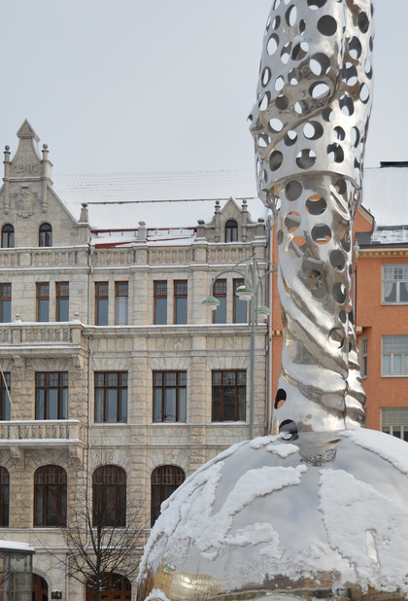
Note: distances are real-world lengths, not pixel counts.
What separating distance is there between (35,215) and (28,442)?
905 centimetres

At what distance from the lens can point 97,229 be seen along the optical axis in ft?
166

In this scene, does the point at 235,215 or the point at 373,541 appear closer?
the point at 373,541

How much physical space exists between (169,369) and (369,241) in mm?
9130

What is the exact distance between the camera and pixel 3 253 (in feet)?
163

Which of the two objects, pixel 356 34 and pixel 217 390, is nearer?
pixel 356 34

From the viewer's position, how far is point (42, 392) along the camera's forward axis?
161 ft

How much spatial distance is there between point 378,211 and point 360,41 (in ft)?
124

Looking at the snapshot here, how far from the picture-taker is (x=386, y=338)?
46571 mm

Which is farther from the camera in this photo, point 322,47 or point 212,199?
point 212,199

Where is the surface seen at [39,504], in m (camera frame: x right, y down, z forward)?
(-6.31, 7.80, 48.39)

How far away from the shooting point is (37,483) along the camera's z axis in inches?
1903

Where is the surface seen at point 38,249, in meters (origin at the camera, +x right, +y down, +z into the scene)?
(-6.45, -1.98, 49.39)

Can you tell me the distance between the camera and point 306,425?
9.88m

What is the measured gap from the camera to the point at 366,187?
49686 mm

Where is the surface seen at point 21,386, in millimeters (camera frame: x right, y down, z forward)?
(-7014, 3314, 48743)

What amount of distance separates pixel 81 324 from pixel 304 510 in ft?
130

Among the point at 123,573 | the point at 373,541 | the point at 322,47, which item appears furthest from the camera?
the point at 123,573

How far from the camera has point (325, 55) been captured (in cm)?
1061

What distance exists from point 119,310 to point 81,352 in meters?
2.25

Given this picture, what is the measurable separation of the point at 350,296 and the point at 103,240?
40071 mm

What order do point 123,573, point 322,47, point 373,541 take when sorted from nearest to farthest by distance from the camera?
point 373,541 → point 322,47 → point 123,573

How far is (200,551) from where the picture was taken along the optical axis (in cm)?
908
